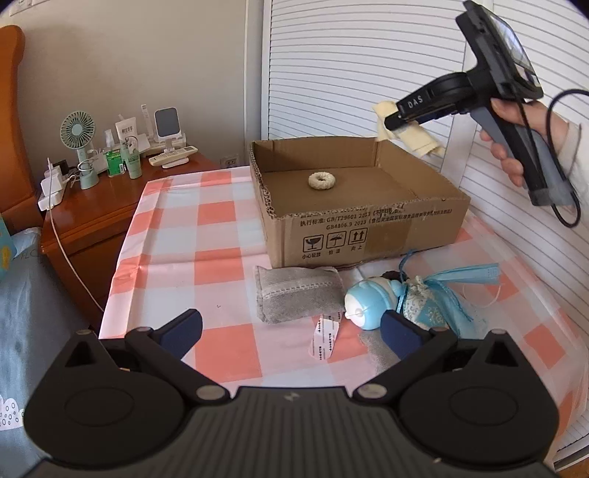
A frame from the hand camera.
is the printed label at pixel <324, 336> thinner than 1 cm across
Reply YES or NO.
NO
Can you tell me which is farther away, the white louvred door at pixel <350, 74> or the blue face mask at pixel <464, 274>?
the white louvred door
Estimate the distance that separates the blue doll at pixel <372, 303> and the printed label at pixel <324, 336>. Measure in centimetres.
5.3 cm
